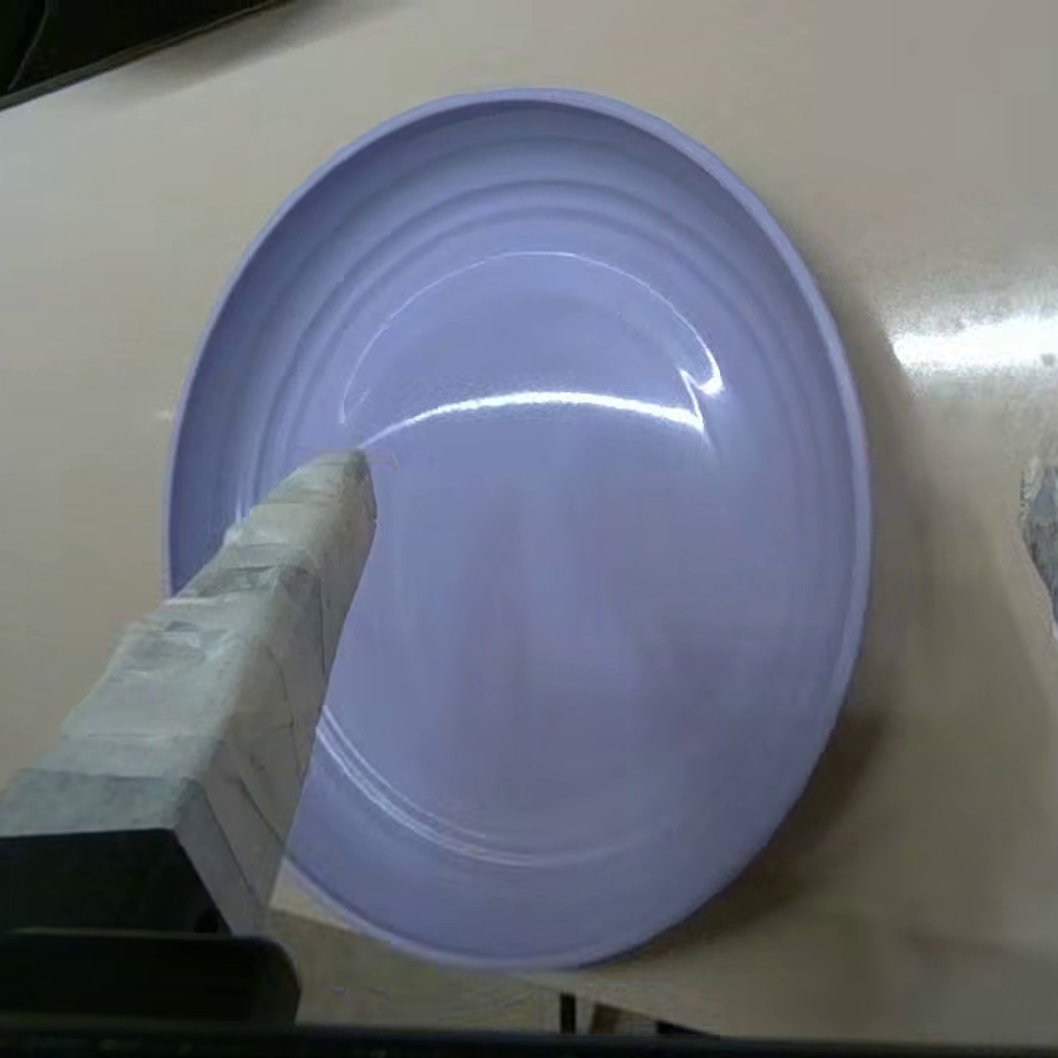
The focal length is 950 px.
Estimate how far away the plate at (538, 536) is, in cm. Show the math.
True size ≈ 18.8 cm
Edges: (363, 140), (702, 906)
Size in pixels = √((702 − 363)² + (906 − 140)²) = 838 px
Distance from the camera = focal length × true size / size in pixels = 950 × 18.8 / 838 = 21.3 cm
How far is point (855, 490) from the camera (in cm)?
16.7
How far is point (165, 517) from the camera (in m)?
0.258
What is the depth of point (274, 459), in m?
0.264
